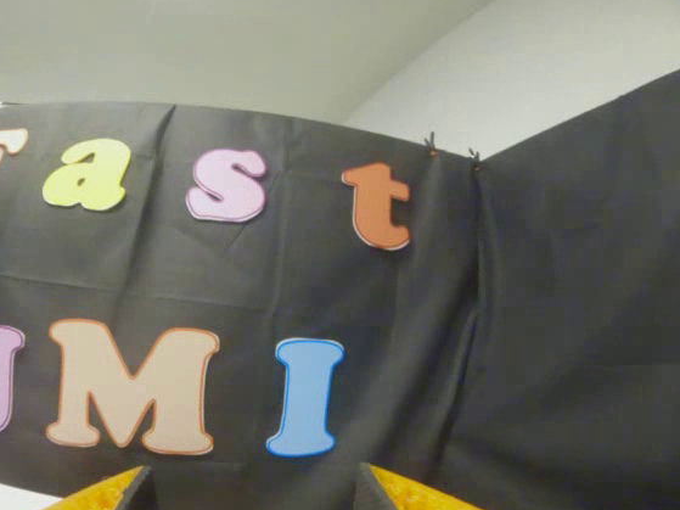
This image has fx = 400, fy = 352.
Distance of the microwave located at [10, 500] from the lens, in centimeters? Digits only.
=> 32.5
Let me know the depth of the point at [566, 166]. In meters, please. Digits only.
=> 0.893
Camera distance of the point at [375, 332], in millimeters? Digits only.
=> 936
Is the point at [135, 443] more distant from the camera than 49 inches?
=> no
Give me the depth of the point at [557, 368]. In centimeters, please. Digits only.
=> 72.6
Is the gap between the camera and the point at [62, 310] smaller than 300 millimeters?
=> no
